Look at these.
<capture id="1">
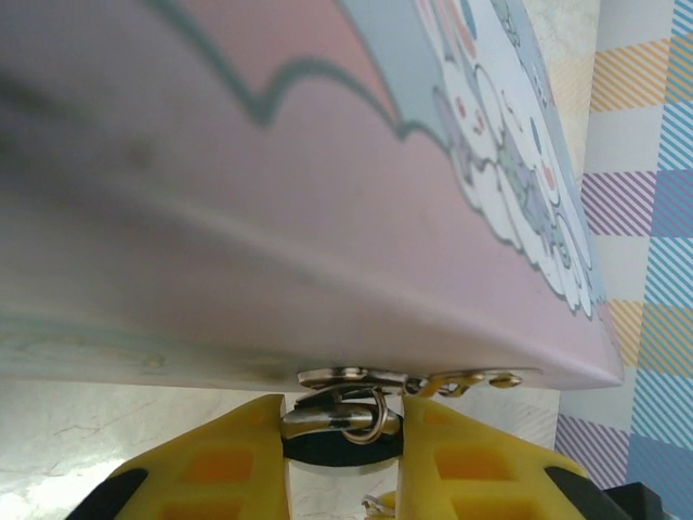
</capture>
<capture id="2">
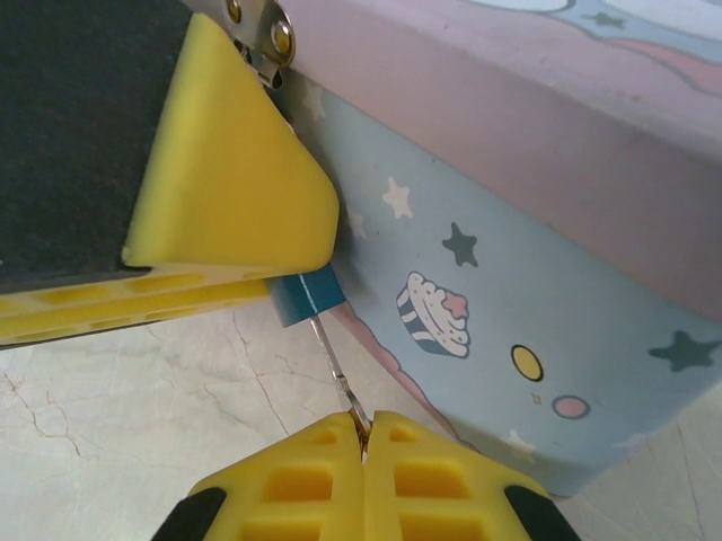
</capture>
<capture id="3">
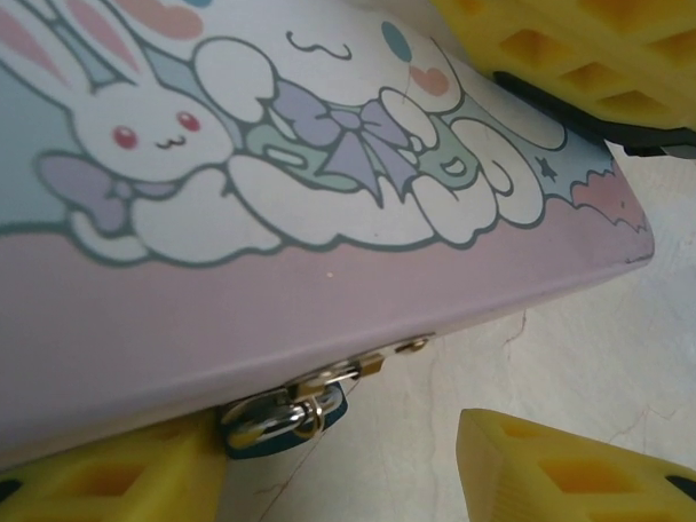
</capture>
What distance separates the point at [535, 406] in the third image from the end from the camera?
469mm from the camera.
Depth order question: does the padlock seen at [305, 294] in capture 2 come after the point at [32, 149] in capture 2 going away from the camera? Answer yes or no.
Yes
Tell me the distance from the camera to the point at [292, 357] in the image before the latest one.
I'd estimate 166mm.
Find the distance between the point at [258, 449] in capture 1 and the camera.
69mm or so.
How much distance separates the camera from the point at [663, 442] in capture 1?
543mm, roughly.
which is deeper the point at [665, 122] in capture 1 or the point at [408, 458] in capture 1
I'd go with the point at [665, 122] in capture 1.
